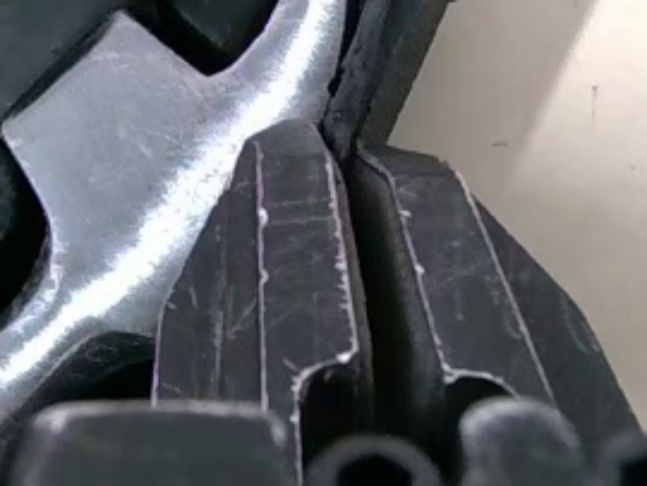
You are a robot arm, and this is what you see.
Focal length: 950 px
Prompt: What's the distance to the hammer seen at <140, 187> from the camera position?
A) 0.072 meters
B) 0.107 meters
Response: B

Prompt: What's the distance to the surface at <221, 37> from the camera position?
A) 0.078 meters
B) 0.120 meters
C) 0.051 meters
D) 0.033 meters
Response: B

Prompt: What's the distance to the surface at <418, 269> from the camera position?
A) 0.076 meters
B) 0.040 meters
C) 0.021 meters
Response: A

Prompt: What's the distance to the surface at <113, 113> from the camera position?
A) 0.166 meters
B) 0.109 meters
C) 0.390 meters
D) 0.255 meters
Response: B

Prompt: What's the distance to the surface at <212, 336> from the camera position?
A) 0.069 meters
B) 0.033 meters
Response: A

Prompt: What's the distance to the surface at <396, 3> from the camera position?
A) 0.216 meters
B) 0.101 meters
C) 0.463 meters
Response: B

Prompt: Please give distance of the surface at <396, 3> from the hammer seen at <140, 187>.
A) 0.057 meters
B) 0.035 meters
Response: B

